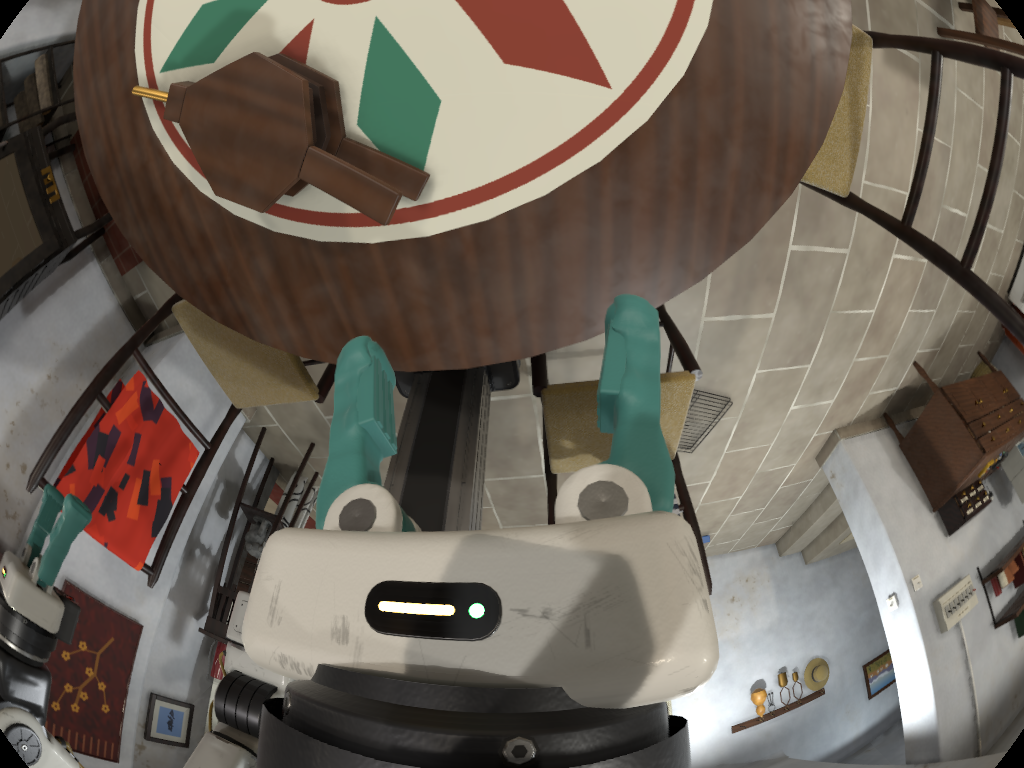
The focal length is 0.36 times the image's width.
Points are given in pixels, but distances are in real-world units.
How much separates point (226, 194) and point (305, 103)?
0.403 ft

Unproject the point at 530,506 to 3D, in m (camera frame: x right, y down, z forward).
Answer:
(0.112, 0.739, 2.162)

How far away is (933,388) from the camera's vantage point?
115.3 centimetres

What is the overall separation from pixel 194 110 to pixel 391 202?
0.825ft

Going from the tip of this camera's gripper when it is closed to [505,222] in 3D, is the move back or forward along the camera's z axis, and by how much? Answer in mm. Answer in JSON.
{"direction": "forward", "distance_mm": 202}

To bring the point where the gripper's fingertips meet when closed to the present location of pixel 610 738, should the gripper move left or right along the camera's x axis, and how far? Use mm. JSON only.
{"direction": "right", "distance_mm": 17}

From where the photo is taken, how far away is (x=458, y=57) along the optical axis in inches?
8.60

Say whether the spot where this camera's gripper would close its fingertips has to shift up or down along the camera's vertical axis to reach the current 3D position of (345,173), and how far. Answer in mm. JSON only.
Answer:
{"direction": "up", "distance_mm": 136}

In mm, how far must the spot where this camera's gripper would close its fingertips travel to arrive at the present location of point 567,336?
299

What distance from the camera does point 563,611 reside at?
0.039 metres

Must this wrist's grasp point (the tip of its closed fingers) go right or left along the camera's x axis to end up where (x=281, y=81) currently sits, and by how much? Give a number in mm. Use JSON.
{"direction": "left", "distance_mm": 168}

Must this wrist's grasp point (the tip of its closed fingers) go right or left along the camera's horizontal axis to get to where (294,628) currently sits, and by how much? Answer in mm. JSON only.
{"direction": "left", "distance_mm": 26}

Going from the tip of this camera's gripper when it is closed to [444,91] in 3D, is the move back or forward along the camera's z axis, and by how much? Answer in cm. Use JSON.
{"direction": "forward", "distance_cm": 11.7}

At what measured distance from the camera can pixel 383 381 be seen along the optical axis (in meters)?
0.114

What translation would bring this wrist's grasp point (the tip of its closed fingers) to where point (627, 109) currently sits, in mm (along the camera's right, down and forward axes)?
(104, -218, 123)

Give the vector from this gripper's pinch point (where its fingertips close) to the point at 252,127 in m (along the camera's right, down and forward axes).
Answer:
(-0.205, -0.194, 0.077)

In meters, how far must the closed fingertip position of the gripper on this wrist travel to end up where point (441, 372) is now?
0.993

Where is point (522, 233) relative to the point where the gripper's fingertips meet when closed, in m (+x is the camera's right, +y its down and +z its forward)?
(0.016, -0.127, 0.209)

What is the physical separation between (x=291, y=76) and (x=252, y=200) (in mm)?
113

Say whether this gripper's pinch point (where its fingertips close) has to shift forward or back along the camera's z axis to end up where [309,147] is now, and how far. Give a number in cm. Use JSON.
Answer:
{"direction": "forward", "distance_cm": 8.7}
